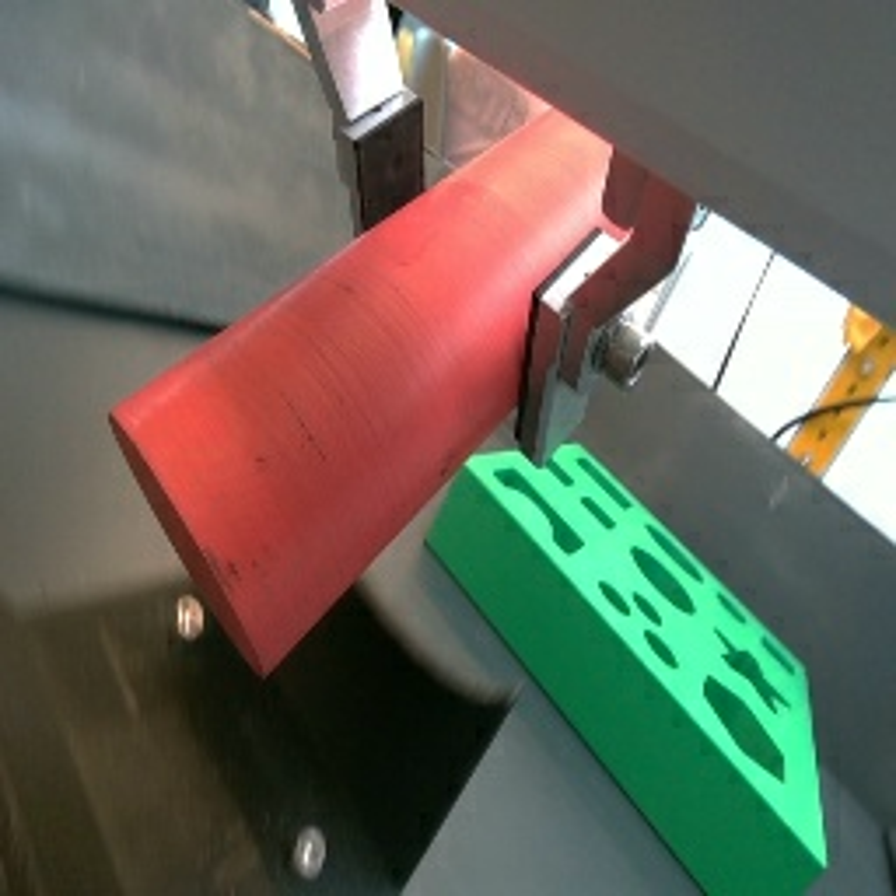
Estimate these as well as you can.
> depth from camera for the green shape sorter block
Approximately 10.9 in
